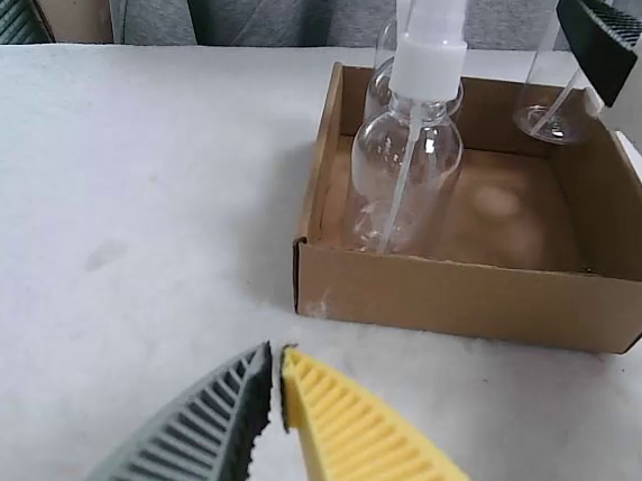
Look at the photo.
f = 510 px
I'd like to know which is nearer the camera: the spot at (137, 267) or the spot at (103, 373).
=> the spot at (103, 373)
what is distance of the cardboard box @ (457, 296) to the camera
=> 0.222m
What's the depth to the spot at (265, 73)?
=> 0.435m
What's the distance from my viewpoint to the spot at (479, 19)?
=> 0.439m
